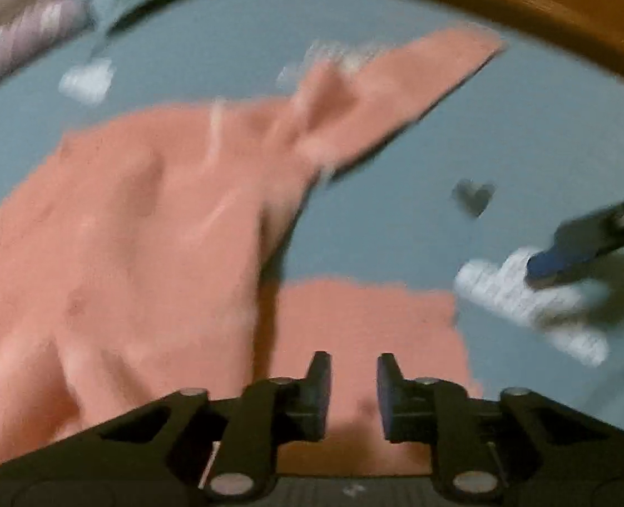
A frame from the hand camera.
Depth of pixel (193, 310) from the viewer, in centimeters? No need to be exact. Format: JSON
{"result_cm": 25}
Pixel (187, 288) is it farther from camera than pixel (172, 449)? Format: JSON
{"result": true}
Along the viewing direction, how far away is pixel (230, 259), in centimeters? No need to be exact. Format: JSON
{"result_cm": 27}
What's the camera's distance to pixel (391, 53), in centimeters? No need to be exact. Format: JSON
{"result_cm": 45}
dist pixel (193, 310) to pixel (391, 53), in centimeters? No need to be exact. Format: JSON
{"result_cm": 38}
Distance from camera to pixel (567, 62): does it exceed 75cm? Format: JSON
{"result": false}
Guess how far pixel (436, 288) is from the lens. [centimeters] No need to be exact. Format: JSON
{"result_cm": 27}
